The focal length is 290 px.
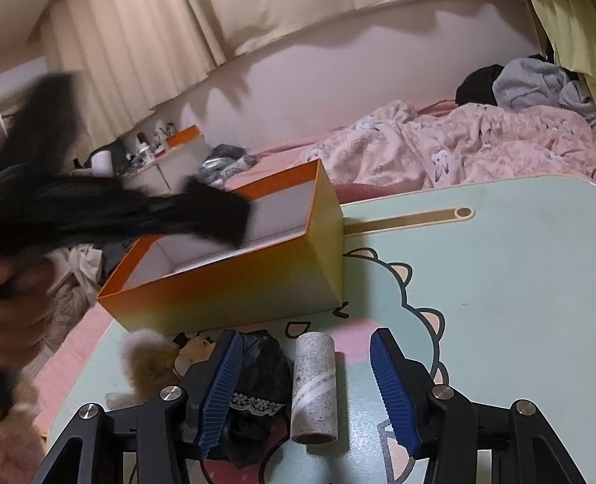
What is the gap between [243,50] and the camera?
1.172 meters

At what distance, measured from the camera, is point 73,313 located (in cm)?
154.5

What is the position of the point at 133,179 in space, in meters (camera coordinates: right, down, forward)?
(-0.930, -0.366, 1.465)

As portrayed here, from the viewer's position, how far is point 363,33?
1.006 metres

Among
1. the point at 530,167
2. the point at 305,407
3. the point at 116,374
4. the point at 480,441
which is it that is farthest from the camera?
the point at 530,167

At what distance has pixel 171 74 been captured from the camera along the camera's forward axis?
4.267 ft

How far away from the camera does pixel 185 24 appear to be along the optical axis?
1072mm

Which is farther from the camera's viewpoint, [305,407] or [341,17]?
[341,17]

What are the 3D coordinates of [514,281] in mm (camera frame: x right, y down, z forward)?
(148, 25, 162)

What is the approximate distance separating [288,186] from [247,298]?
0.131 m

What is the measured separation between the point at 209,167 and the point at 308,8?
0.945 m

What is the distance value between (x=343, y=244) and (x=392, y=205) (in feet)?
0.226

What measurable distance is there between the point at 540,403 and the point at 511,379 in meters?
0.024

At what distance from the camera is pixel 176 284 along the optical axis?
215 millimetres

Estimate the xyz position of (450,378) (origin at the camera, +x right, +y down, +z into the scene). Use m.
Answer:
(0.084, 0.074, 0.134)

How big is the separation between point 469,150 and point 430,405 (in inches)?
32.87

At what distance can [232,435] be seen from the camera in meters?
0.124

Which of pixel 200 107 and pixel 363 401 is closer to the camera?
pixel 363 401

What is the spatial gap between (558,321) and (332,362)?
144 mm

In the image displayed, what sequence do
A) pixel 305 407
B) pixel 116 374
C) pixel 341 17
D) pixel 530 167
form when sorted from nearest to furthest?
1. pixel 305 407
2. pixel 116 374
3. pixel 530 167
4. pixel 341 17

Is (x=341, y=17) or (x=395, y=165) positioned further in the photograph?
(x=341, y=17)

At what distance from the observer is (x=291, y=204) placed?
0.308 m

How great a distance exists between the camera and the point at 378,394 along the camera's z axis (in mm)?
145
